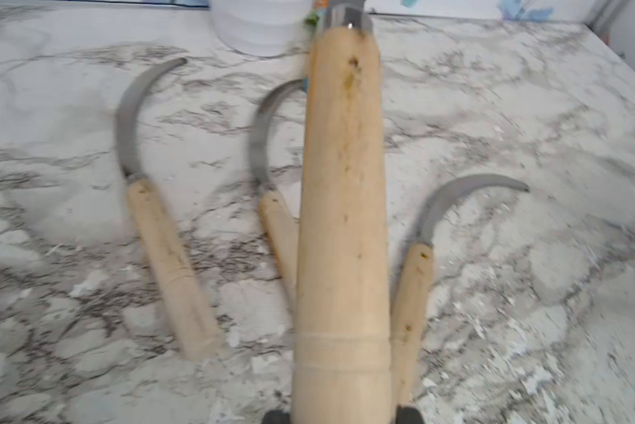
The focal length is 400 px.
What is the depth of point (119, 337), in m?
0.245
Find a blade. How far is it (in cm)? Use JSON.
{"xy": [127, 110], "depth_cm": 34.9}
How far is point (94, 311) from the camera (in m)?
0.251
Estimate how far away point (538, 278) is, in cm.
34.1
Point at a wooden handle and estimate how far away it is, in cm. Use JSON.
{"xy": [195, 329], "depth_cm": 24.6}
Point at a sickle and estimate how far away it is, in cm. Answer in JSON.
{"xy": [410, 301], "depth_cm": 27.8}
